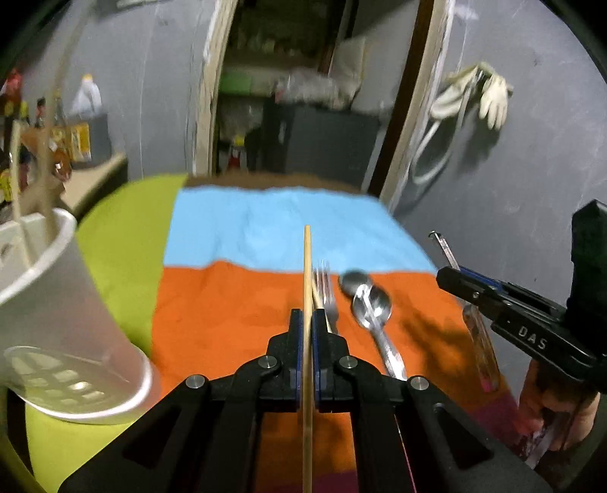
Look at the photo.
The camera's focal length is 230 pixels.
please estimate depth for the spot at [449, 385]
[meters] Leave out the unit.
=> 0.162
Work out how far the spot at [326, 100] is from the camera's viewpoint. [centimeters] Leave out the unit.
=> 94.5
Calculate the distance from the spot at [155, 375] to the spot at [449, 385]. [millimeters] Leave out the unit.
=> 246
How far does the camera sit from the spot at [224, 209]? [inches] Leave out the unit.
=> 10.9
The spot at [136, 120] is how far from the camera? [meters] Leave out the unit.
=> 0.412
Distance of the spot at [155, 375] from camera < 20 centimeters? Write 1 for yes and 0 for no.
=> 1
